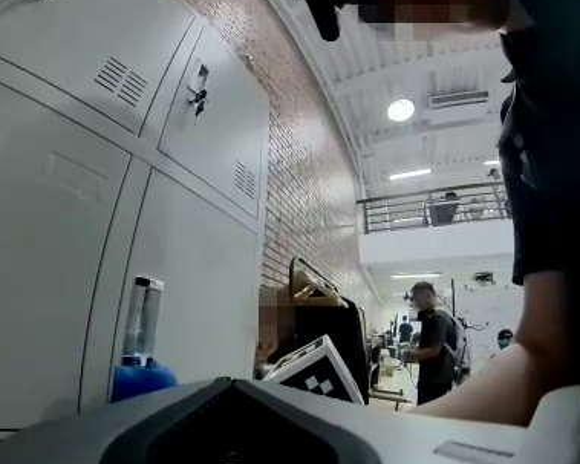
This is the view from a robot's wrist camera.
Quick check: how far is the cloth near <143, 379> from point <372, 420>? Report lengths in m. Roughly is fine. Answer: 0.20 metres.
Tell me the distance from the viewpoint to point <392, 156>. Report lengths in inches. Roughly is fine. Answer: 215 inches.
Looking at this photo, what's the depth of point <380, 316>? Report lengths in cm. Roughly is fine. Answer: 542 centimetres.
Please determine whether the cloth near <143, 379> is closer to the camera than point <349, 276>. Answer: Yes.
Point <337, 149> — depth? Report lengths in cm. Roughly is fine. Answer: 426 centimetres.
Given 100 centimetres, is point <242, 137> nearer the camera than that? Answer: Yes.
